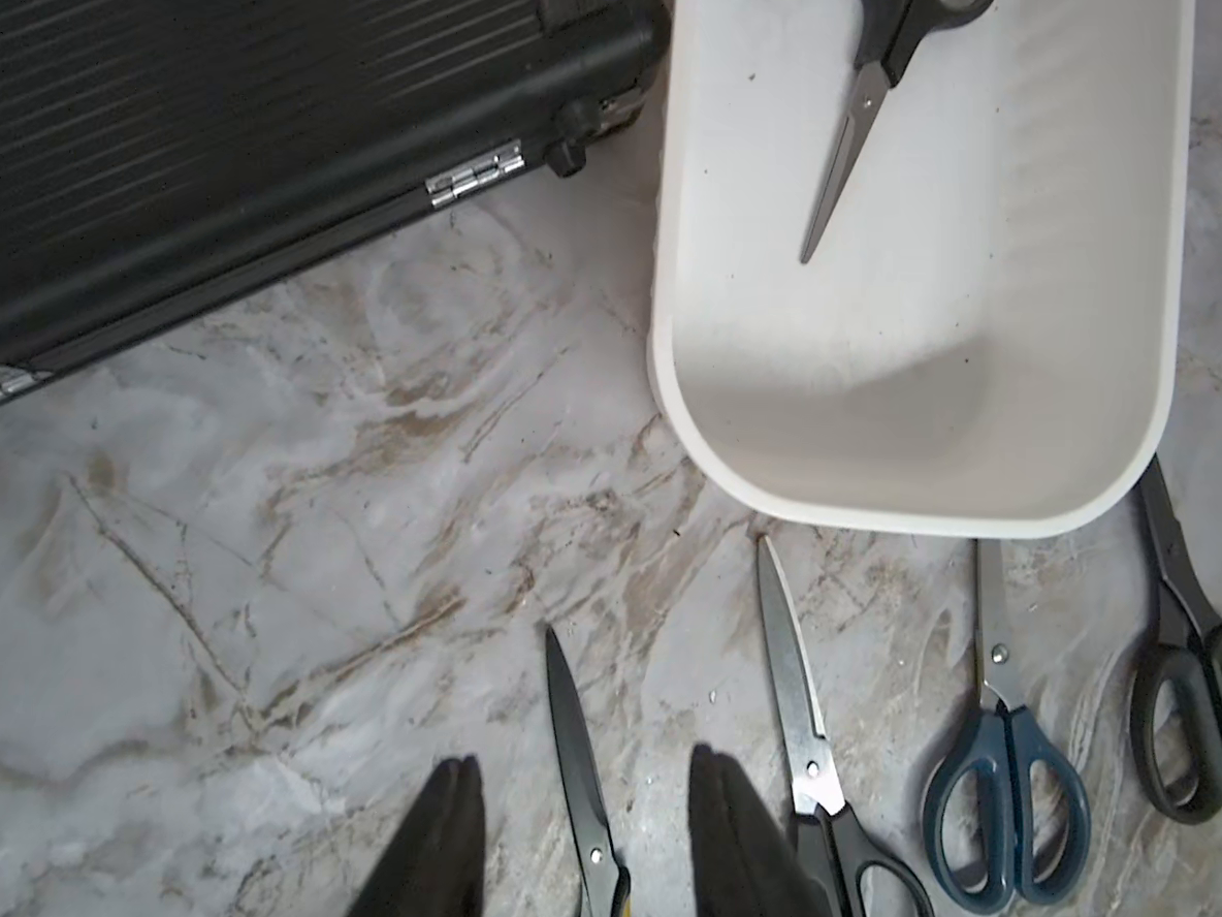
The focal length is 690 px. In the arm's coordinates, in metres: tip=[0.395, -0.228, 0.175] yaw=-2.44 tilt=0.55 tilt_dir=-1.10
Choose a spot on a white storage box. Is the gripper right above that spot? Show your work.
White storage box: pixel (936, 379)
Going straight down, the gripper lands at: (532, 571)
Error right in the picture ~ 0.156 m
Error up in the picture ~ 0.064 m
Picture right, in the arm's axes = (cos(yaw), sin(yaw)) = (cos(-2.44), sin(-2.44)) = (-0.764, -0.645)
Picture up, in the arm's axes = (-sin(yaw), cos(yaw)) = (0.645, -0.764)
Move = error right * picture right + error up * picture up = 0.156 * (-0.764, -0.645) + 0.064 * (0.645, -0.764) = (-0.078, -0.150) m
Target = tip + move = (0.395, -0.228) + (-0.078, -0.150) = (0.317, -0.378) m
Distance to move = sqrt((-0.078)**2 + (-0.150)**2) = 0.169 m
Lined up (within 0.02 m)? 0.169 >= 0.02, so no
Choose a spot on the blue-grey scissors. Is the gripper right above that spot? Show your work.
Blue-grey scissors: pixel (1005, 745)
Going straight down, the gripper lands at: (532, 571)
Error right in the picture ~ 0.179 m
Error up in the picture ~ -0.065 m
Picture right, in the arm's axes = (cos(yaw), sin(yaw)) = (cos(-2.44), sin(-2.44)) = (-0.764, -0.645)
Picture up, in the arm's axes = (-sin(yaw), cos(yaw)) = (0.645, -0.764)
Move = error right * picture right + error up * picture up = 0.179 * (-0.764, -0.645) + (-0.065) * (0.645, -0.764) = (-0.179, -0.066) m
Target = tip + move = (0.395, -0.228) + (-0.179, -0.066) = (0.216, -0.294) m
Distance to move = sqrt((-0.179)**2 + (-0.066)**2) = 0.191 m
Lined up (within 0.02 m)? 0.191 >= 0.02, so no
